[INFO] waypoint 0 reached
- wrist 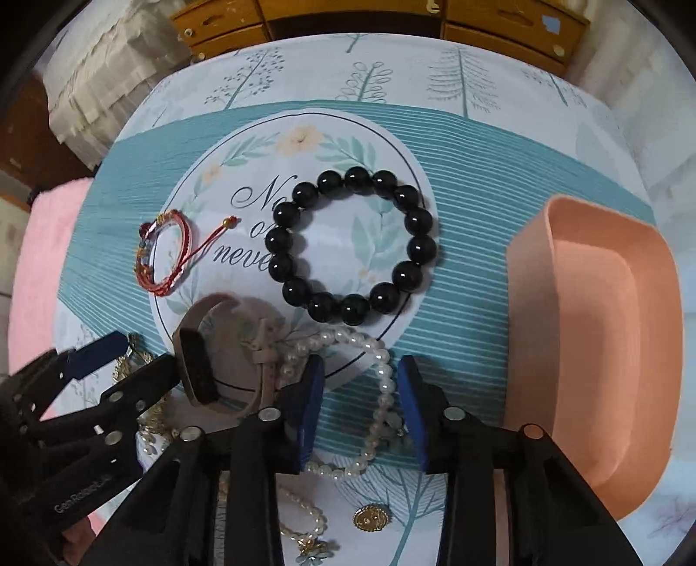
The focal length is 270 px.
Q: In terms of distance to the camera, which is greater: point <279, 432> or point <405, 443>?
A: point <405, 443>
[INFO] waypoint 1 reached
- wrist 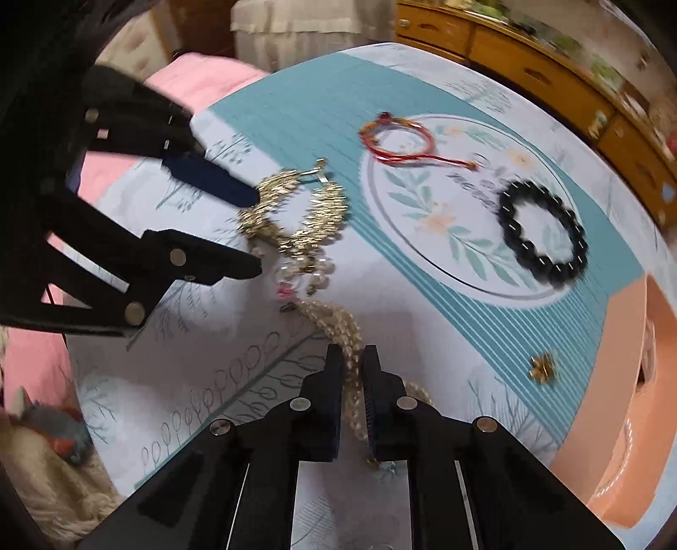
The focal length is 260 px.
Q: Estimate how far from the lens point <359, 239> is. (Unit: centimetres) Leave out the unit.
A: 15.0
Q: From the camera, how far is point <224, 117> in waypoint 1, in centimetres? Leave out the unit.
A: 21.8
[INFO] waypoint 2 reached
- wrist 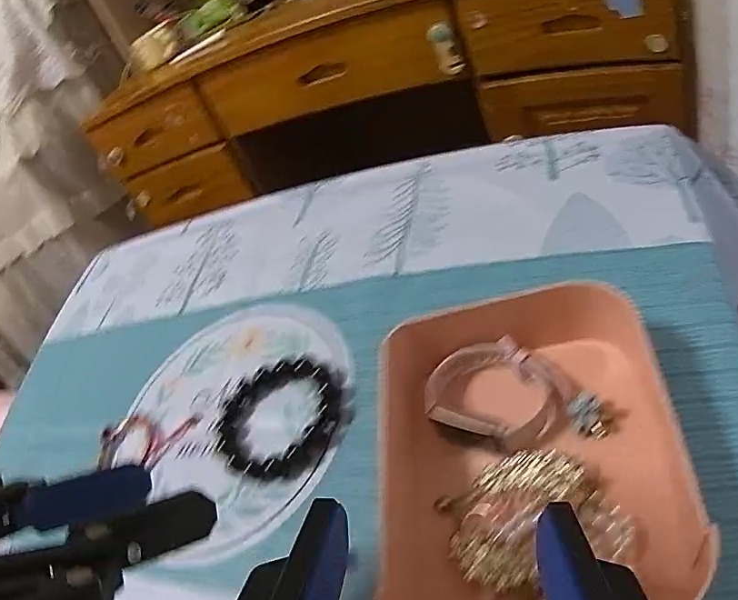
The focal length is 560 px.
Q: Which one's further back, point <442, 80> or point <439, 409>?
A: point <442, 80>
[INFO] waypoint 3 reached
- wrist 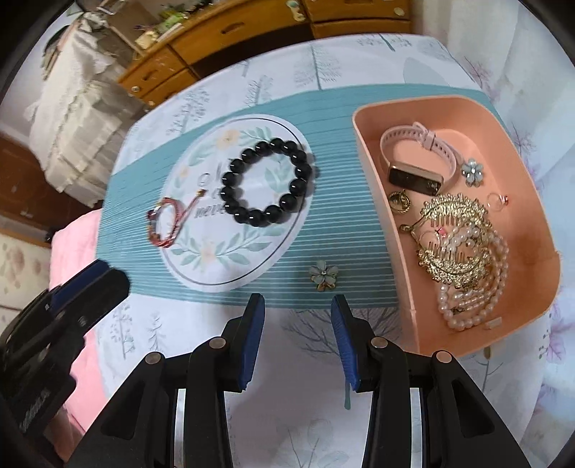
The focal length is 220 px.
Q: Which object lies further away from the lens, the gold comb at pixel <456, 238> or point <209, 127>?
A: point <209, 127>
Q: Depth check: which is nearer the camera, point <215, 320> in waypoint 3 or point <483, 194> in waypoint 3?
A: point <483, 194> in waypoint 3
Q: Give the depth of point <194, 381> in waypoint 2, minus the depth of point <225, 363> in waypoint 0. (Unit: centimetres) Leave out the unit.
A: 28.8
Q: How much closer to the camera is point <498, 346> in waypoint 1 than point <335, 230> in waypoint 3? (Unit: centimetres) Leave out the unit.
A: 4.7
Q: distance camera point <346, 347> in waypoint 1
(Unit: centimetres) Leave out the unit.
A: 12.3
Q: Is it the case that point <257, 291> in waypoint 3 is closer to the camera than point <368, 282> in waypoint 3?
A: No.
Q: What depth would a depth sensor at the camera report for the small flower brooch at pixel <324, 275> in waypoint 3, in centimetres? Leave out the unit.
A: 16.7
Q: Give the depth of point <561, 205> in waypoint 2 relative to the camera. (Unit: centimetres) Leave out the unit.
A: 39.0
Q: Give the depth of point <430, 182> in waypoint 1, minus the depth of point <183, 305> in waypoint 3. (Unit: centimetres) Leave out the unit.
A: -3.7
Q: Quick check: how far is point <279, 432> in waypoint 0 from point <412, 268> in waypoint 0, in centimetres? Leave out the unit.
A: 8.5
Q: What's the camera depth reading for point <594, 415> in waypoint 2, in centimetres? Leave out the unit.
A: 24.7
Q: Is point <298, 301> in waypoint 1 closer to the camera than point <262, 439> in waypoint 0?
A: No.
